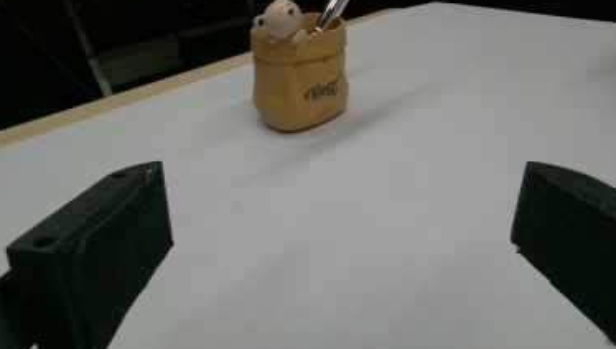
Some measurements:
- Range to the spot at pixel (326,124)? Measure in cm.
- 31.3 cm from the camera.
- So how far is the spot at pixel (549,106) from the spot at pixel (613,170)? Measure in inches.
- I'd say 3.7 in.
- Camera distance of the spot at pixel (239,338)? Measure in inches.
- Somewhere near 6.3 in.
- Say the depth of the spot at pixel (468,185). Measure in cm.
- Roughly 23.1 cm from the viewpoint.
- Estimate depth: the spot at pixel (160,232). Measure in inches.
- Maybe 3.5 in.
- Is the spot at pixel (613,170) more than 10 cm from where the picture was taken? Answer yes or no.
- yes
